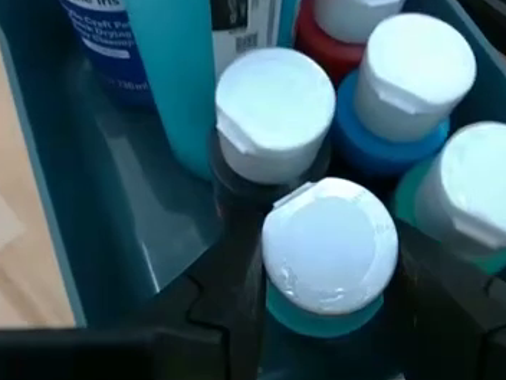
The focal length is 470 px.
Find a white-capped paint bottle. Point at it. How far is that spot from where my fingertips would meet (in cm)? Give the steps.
Where the fingertips would meet: at (326, 236), depth ≈ 10.9 cm
White-capped paint bottle: at (327, 241), depth ≈ 8.4 cm
Ahead = object depth − fingertip depth = 8.4 − 10.9 = -2.5 cm
Right of the fingertips ≈ -0.2 cm
Down from the fingertips ≈ -0.3 cm
Distance = √(ahead² + right² + down²) = √((-2.5)² + (-0.2)² + (-0.3)²) = 2.5 cm
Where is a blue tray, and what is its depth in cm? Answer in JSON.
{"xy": [43, 182], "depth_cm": 14.4}
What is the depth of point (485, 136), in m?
0.104
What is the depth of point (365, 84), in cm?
11.5
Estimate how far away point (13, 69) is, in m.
0.160
